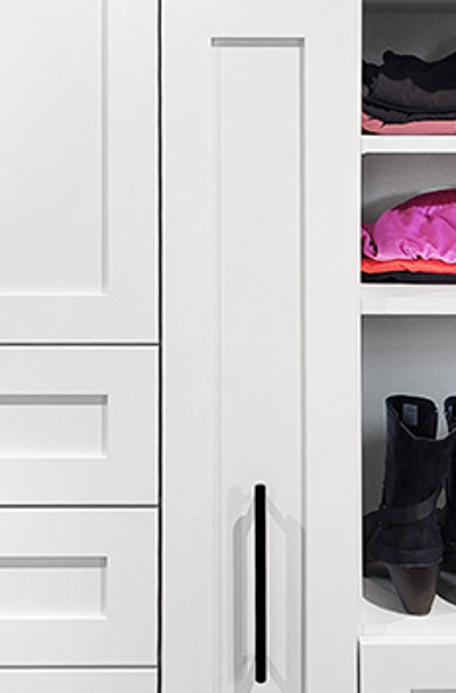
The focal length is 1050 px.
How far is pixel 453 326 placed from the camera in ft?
6.24

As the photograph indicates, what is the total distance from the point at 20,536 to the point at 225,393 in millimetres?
346

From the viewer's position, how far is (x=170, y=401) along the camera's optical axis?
1.46 meters

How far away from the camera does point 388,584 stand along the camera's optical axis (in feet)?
5.49

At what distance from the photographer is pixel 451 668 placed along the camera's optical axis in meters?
1.49

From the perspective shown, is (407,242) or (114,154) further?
(407,242)

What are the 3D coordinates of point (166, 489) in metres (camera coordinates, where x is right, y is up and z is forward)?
(-0.09, -0.20, 1.47)

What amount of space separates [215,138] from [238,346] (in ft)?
0.95

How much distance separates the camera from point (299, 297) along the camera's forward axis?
57.6 inches

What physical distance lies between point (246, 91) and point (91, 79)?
214mm

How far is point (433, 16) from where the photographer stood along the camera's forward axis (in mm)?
1851

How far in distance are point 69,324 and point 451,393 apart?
2.56 ft

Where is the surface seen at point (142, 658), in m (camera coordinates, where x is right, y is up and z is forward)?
(-0.12, -0.43, 1.48)

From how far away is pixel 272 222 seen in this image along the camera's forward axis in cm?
146

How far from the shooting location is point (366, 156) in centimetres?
190

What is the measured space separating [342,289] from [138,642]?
57 centimetres

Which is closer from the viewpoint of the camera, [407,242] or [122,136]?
[122,136]

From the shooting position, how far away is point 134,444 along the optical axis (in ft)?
4.80

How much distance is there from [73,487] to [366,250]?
0.61m

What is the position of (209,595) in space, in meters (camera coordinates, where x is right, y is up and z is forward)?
(-0.03, -0.35, 1.48)
